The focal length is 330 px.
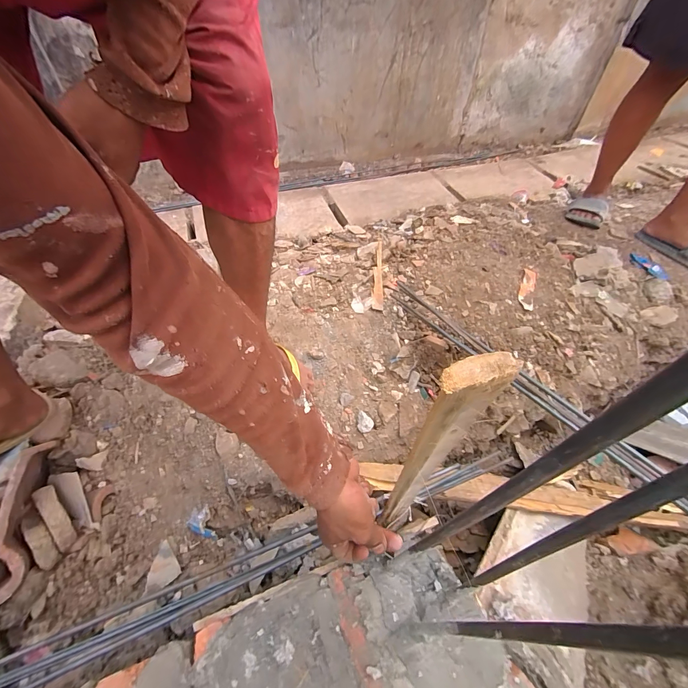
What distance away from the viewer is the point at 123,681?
30.8cm

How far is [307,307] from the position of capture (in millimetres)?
785

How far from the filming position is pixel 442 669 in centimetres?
31.4

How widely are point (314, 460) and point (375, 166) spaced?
78.01 inches

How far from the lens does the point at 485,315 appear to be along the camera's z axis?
773 millimetres

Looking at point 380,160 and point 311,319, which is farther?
point 380,160

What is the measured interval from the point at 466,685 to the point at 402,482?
8.36 inches

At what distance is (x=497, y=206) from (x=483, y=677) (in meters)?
1.33

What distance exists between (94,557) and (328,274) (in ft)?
2.44

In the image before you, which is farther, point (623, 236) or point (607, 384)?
point (623, 236)

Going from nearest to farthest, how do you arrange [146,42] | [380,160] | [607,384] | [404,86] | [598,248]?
[146,42] < [607,384] < [598,248] < [404,86] < [380,160]

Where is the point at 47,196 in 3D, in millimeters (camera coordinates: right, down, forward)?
(-135, -67, 148)

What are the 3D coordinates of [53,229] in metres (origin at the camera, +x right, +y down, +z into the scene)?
(-0.138, -0.054, 0.155)

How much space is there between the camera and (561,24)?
176.7 centimetres

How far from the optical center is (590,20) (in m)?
1.80

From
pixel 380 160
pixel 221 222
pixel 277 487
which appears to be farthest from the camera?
pixel 380 160

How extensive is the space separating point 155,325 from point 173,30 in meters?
0.26

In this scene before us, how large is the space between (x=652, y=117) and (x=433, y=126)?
1.16 meters

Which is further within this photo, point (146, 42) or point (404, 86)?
point (404, 86)

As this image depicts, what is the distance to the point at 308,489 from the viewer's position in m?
0.29

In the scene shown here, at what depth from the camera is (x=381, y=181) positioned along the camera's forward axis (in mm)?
1647

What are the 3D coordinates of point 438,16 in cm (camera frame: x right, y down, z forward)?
(43.9, -152.7, 151.7)

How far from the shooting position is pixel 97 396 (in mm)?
633
